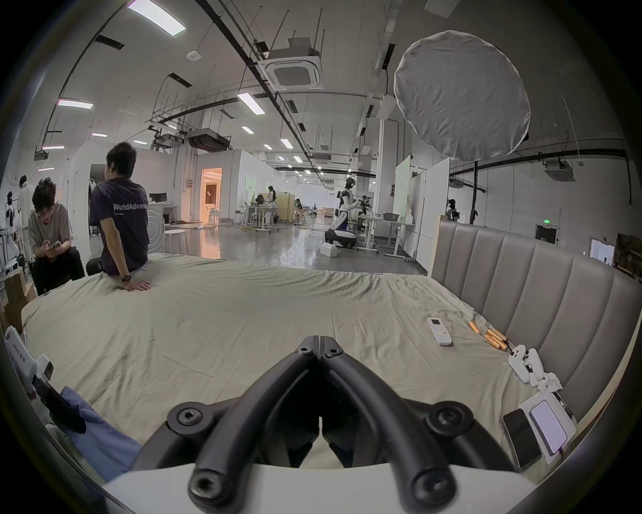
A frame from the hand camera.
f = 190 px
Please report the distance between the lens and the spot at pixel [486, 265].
about 57.2 cm

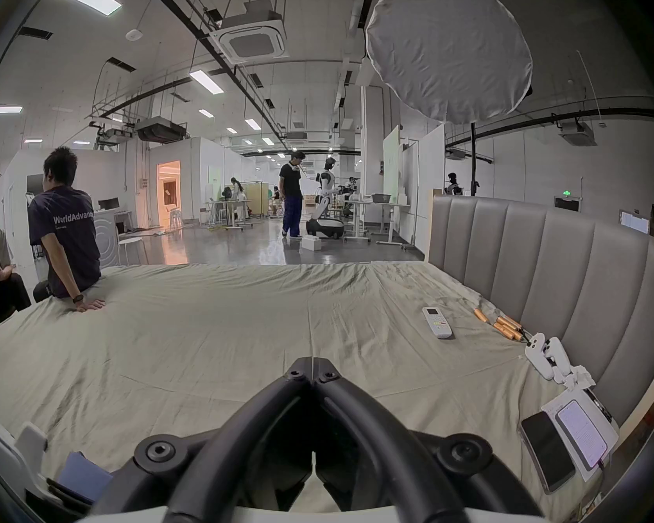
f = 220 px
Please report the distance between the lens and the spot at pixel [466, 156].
about 743.5 cm

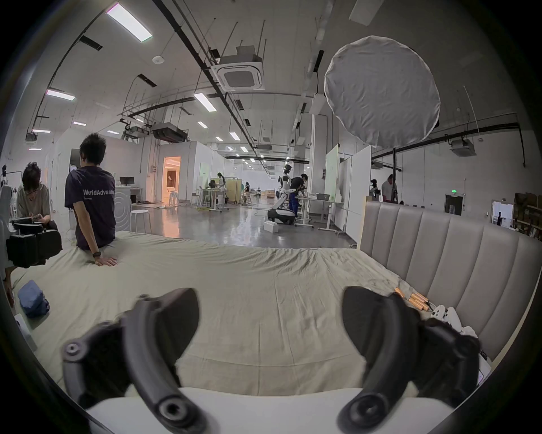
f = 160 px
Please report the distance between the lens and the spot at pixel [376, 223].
about 83.3 cm

